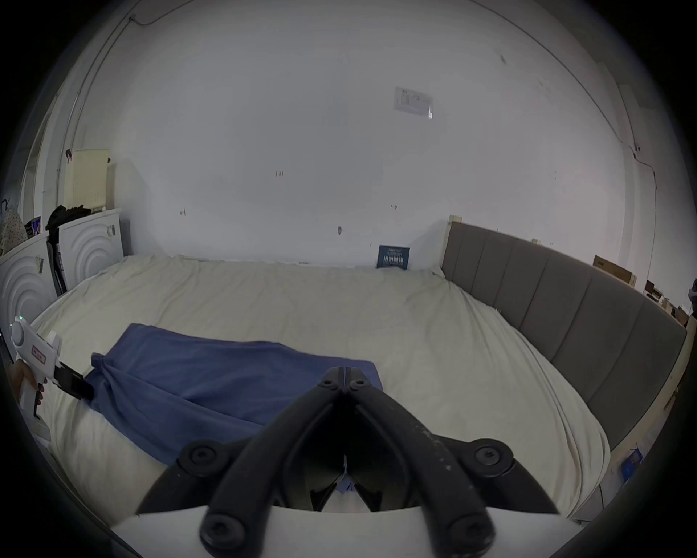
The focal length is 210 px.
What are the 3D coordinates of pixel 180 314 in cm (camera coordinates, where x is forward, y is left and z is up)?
(45.9, 48.4, -10.0)

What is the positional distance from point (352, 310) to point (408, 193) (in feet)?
2.470

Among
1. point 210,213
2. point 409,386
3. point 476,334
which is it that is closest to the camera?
point 409,386

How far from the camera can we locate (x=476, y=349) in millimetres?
445

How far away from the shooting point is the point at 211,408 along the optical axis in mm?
251

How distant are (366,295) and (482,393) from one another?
48.6cm

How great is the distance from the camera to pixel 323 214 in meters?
1.033

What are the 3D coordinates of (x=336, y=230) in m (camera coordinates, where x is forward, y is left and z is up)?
(1.067, 0.064, 0.257)

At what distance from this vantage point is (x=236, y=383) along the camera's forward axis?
12.16 inches

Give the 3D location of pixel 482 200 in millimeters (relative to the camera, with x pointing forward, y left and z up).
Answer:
(1035, -825, 487)

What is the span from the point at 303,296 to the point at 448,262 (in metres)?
0.744

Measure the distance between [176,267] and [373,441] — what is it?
111.6cm

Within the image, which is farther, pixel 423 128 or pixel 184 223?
pixel 184 223

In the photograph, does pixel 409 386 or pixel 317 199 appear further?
pixel 317 199

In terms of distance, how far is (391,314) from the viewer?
60.7 centimetres

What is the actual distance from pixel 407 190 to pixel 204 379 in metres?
1.135

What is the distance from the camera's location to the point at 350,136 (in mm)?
891

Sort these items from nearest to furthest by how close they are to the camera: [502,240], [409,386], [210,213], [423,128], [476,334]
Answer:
[409,386] → [476,334] → [502,240] → [423,128] → [210,213]

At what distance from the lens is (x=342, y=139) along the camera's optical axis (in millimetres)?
894

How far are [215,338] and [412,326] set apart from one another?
0.514 metres

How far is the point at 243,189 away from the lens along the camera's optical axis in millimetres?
946

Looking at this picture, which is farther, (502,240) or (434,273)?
(434,273)

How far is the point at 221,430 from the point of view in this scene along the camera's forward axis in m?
0.219
